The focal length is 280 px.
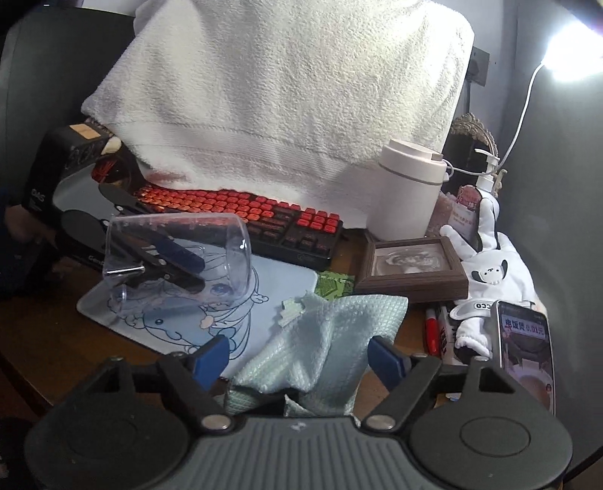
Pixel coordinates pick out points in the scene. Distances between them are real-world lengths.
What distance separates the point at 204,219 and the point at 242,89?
270 mm

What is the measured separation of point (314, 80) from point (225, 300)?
0.33 metres

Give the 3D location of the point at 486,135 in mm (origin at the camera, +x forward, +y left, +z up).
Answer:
(333, -301, 223)

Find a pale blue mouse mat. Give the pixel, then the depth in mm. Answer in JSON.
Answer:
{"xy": [264, 287], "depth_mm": 274}

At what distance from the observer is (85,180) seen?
0.638 ft

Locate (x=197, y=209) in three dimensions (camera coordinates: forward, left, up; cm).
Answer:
(35.5, 13.7, 8.8)

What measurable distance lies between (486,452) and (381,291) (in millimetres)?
229

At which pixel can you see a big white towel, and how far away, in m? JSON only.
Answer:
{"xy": [279, 94], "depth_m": 0.347}

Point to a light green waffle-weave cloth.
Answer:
[320,339]

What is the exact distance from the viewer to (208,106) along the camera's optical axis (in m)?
0.35

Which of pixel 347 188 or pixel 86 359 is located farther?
pixel 347 188

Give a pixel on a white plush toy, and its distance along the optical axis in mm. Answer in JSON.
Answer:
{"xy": [490, 271], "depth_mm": 248}

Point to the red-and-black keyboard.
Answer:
(241, 211)

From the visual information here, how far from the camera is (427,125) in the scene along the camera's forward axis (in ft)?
1.13

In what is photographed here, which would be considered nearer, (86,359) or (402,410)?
(402,410)

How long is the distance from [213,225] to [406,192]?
0.23 meters

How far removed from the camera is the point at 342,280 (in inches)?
12.27

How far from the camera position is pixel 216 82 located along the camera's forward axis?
336mm

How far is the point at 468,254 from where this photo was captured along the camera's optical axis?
0.971 feet

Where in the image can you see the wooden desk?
[49, 351]

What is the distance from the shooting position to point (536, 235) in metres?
0.30

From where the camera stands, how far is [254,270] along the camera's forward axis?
295 millimetres

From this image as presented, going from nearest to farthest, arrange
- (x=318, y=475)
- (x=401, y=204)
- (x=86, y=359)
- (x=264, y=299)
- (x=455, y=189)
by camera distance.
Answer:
(x=318, y=475) → (x=86, y=359) → (x=264, y=299) → (x=401, y=204) → (x=455, y=189)
